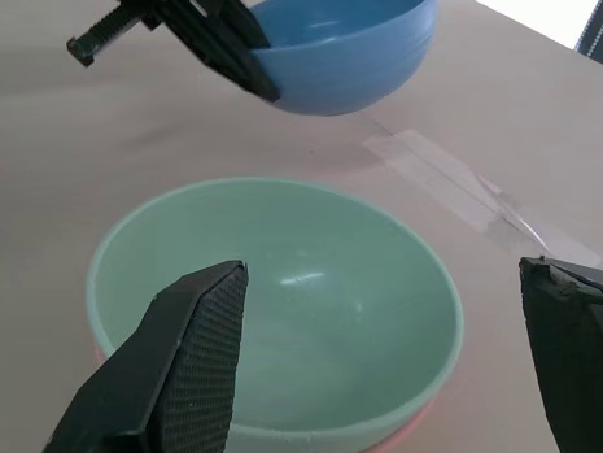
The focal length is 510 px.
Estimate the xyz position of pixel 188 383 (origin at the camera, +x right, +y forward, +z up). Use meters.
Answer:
(-0.015, 0.069, -0.021)

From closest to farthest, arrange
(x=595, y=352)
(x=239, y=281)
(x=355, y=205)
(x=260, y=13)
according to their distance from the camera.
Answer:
(x=595, y=352) < (x=239, y=281) < (x=355, y=205) < (x=260, y=13)

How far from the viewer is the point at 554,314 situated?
0.081 metres

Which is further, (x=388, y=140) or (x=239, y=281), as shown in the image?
(x=388, y=140)

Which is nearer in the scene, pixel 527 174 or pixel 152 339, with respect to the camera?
pixel 152 339

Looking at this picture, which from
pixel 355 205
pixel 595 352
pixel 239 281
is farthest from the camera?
pixel 355 205

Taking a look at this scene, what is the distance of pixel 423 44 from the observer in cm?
28.8

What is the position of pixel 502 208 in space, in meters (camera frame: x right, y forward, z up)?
(0.148, 0.367, 0.013)

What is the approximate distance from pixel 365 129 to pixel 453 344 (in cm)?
25.8

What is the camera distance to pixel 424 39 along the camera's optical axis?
287 millimetres

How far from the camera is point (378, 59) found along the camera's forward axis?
270mm

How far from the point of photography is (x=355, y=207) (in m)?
0.247

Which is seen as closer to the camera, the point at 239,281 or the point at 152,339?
the point at 152,339

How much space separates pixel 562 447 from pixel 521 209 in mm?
320

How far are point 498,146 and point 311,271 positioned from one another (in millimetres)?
261

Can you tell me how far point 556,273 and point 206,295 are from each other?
0.193 ft

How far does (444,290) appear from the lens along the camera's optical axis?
215 mm

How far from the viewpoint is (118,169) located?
0.323 metres

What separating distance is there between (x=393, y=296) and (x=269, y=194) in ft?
0.252

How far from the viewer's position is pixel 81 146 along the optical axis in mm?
334

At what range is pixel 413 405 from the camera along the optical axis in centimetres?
16.1

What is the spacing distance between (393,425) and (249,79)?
19.4cm

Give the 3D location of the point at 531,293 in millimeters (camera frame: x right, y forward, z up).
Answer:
(42, 91, -12)
